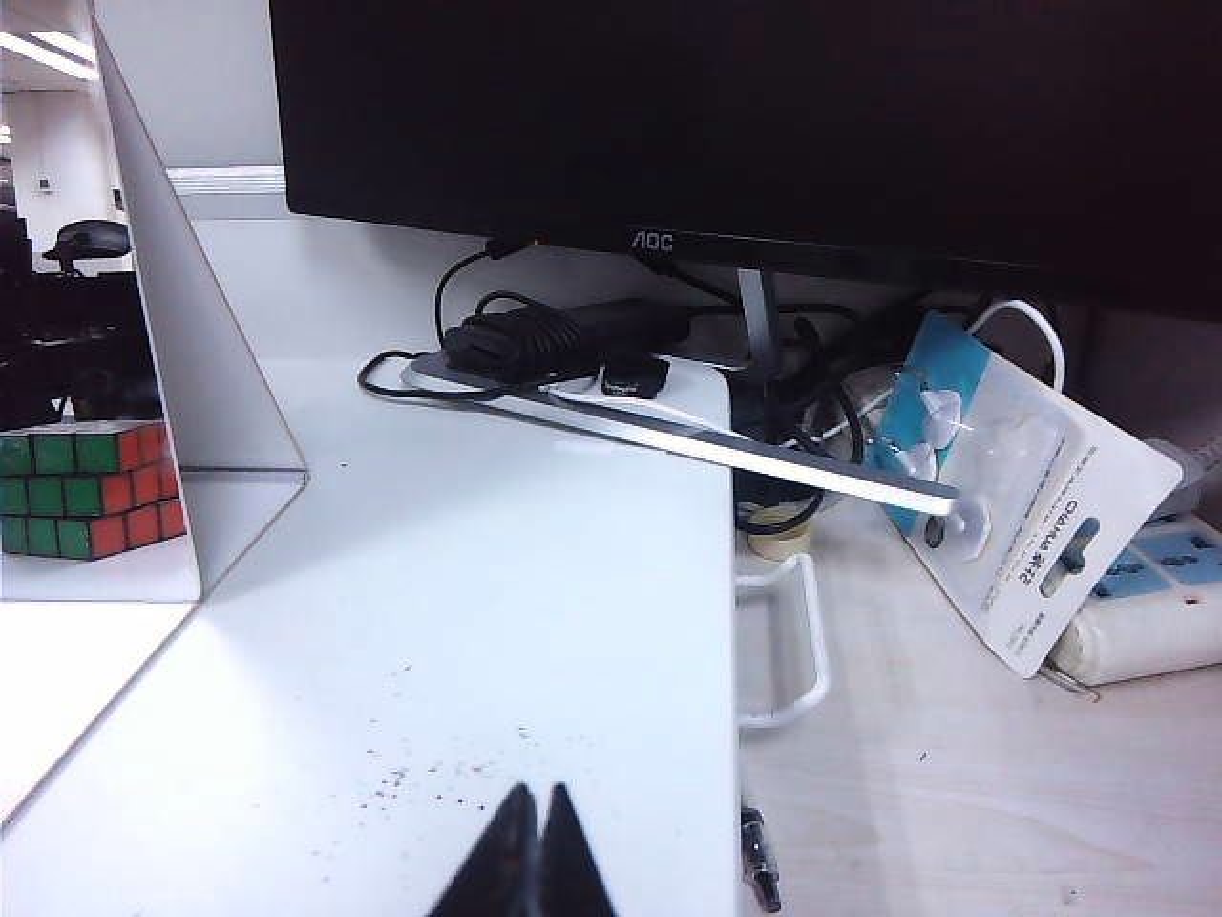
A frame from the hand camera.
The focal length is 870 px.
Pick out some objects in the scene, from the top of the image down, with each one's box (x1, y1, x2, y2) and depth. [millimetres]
black computer monitor: [271, 0, 1222, 308], 367 mm
black cable: [638, 256, 863, 323], 586 mm
black cable: [775, 290, 928, 411], 543 mm
black power adapter: [443, 298, 691, 384], 487 mm
black cable: [735, 319, 865, 535], 567 mm
rubik's cube: [0, 420, 185, 560], 352 mm
tape roll: [747, 506, 811, 562], 440 mm
white power strip: [1050, 514, 1222, 686], 347 mm
white plastic handle: [735, 554, 831, 730], 382 mm

